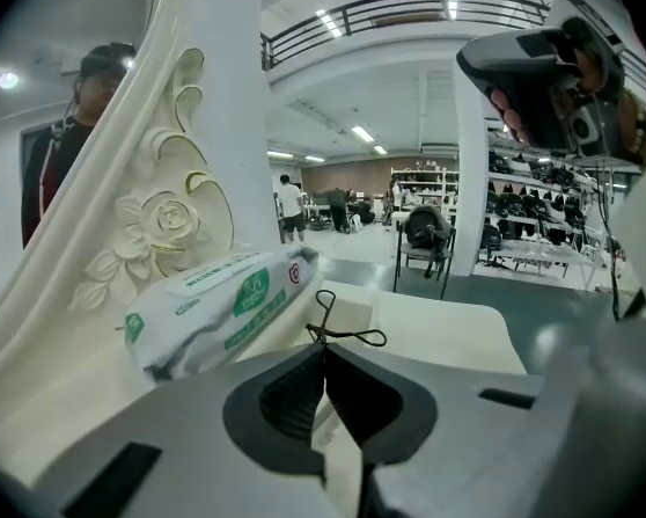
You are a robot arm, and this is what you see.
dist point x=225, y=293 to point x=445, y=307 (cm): 32
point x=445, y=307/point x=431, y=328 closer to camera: point x=431, y=328
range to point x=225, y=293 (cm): 10
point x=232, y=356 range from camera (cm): 10
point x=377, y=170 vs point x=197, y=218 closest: point x=197, y=218
